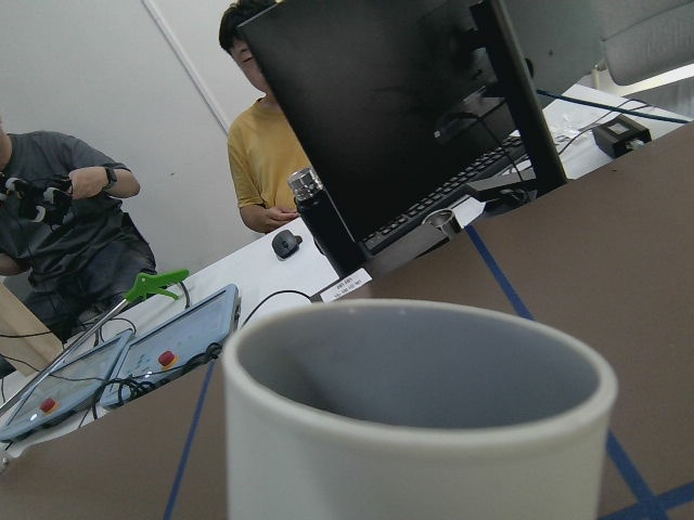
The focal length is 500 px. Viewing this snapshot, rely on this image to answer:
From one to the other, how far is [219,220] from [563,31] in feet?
6.961

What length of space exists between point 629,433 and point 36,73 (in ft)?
8.757

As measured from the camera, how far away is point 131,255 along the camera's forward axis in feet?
5.519

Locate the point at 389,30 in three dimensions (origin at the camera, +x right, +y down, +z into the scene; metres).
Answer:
(0.053, -0.290, 0.638)

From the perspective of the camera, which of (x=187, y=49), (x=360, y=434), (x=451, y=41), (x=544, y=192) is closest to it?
(x=360, y=434)

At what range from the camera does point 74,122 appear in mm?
2358

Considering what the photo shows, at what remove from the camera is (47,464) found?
28.04 inches

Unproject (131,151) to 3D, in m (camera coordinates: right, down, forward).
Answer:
(-1.054, -0.523, 2.439)

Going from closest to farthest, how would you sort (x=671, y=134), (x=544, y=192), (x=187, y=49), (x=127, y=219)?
(x=671, y=134)
(x=544, y=192)
(x=127, y=219)
(x=187, y=49)

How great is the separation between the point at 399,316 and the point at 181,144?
8.237 feet

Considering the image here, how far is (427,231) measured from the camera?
0.787 m

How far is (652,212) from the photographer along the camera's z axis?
504mm

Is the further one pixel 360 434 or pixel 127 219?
pixel 127 219

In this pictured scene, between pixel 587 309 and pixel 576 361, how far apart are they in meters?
0.357

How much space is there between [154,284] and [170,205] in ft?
4.658

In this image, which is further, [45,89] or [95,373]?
[45,89]

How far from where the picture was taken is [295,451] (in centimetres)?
8.9

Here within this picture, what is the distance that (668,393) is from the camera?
34.5cm

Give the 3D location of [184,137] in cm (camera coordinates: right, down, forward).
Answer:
(-79.4, -59.0, 243.6)

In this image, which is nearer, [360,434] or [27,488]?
[360,434]

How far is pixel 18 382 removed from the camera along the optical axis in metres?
1.410

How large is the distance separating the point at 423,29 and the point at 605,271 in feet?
1.280

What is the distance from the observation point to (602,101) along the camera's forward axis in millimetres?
1008
